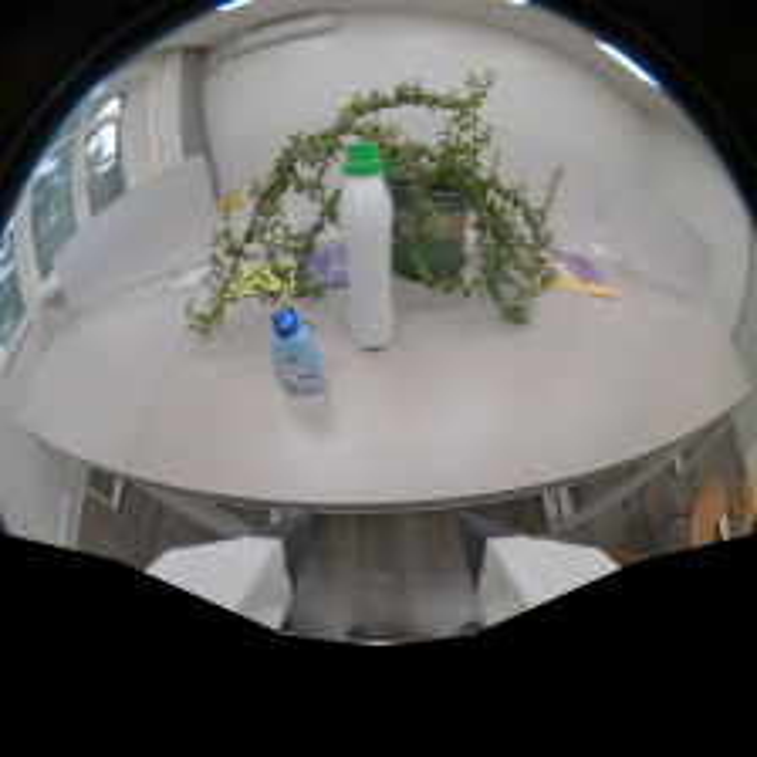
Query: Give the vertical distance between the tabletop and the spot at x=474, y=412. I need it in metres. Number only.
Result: 0.000
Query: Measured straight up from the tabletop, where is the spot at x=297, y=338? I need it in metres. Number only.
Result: 0.088
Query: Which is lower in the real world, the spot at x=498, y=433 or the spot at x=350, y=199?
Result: spot at x=498, y=433
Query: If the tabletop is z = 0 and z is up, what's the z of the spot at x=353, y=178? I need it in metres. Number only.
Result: 0.218
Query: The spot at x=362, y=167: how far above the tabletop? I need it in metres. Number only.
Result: 0.231
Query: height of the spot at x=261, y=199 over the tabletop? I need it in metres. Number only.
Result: 0.185
